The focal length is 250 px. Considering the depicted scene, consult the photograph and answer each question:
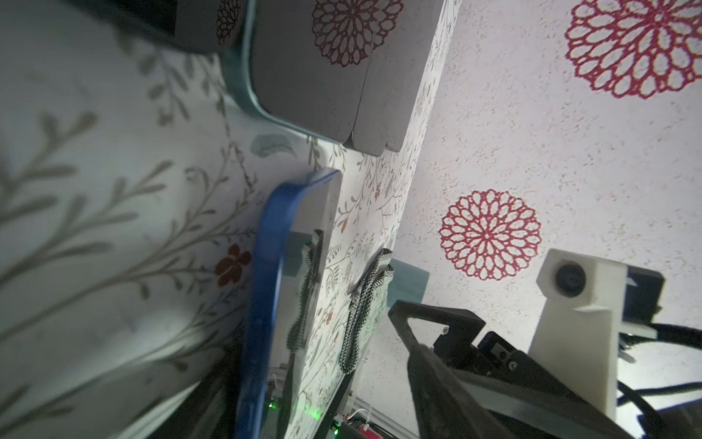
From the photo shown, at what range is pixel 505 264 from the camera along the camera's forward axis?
18.97 inches

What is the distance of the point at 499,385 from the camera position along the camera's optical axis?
116 mm

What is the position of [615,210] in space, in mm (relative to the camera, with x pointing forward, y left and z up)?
(406, -473, 11)

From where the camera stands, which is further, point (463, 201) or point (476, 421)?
point (463, 201)

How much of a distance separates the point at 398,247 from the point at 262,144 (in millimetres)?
523

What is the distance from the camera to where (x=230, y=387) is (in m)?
0.076

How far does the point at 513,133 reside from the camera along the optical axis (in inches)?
17.68

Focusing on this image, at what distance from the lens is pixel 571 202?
42.8 centimetres

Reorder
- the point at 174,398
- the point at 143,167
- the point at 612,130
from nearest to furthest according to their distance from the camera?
the point at 143,167 → the point at 174,398 → the point at 612,130

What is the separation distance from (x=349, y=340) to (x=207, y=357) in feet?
0.766

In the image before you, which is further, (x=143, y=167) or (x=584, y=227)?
(x=584, y=227)

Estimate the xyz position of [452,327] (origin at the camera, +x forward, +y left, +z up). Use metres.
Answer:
(0.195, -0.098, -0.082)

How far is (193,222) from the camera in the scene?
63 mm

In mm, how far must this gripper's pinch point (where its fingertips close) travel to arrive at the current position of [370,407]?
712

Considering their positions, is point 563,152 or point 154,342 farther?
point 563,152

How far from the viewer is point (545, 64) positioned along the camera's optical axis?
419mm

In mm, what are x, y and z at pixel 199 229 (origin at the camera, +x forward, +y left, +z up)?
(65, 34, -3)

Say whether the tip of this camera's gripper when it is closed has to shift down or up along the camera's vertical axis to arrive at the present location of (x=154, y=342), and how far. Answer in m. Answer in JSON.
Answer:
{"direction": "up", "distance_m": 0.021}

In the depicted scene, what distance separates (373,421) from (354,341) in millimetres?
525

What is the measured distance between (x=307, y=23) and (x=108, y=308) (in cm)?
8.1

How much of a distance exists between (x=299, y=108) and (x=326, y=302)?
0.466ft

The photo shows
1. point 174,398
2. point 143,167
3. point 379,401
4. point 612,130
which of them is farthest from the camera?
point 379,401

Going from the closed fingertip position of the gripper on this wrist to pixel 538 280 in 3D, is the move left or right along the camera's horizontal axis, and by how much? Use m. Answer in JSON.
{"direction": "right", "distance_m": 0.145}

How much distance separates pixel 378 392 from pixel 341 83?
2.404ft

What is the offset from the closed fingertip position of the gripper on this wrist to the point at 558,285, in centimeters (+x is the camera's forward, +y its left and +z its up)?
(6.4, -14.9, 1.0)

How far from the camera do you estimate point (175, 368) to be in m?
0.071

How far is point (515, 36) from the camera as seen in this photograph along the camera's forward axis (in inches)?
16.91
